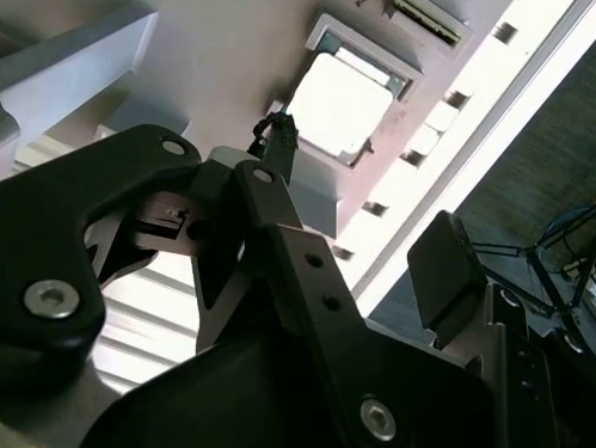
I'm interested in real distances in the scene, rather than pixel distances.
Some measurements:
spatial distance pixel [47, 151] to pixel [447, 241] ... 24.1 cm
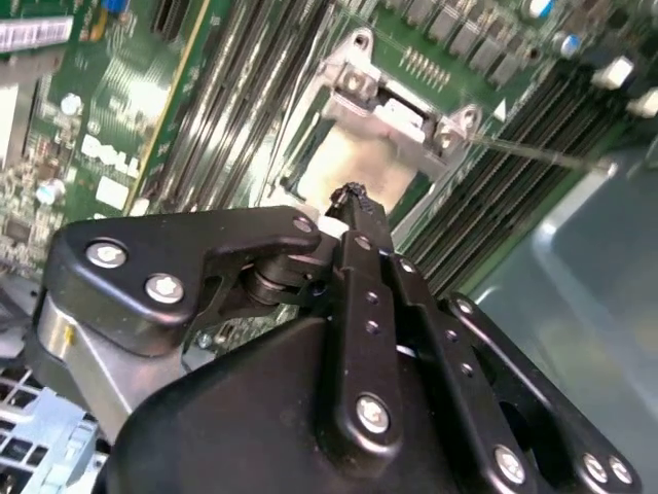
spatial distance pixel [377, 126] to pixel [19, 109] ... 15.0 cm
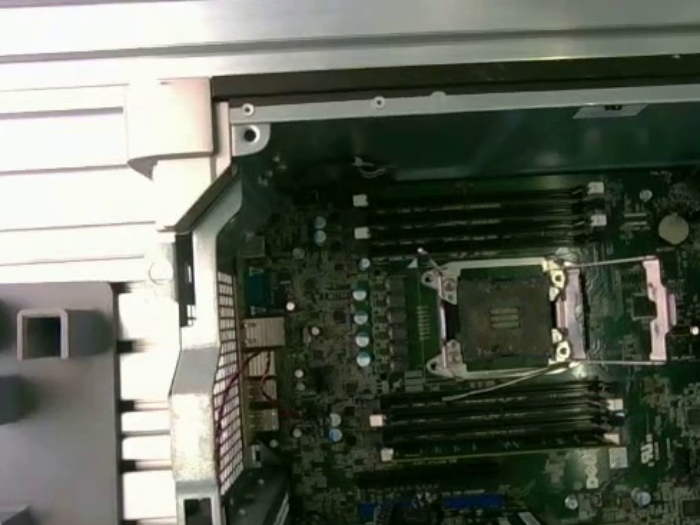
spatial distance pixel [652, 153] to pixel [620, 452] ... 18.7 cm
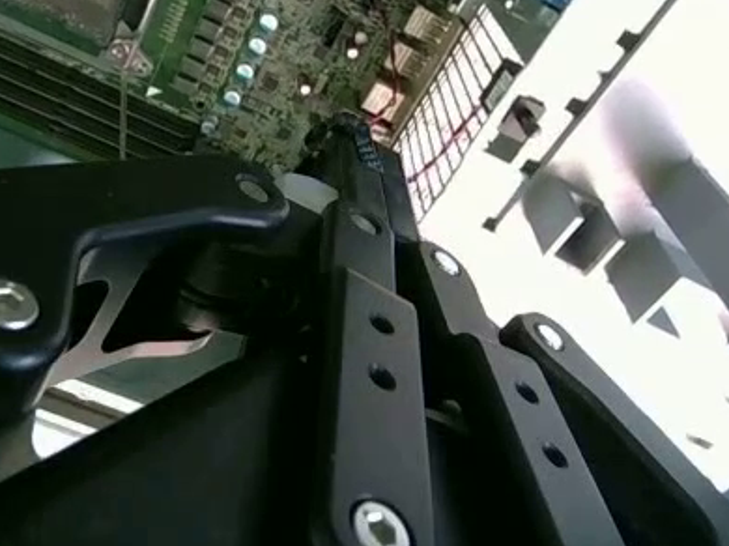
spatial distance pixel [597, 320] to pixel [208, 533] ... 43.0 cm
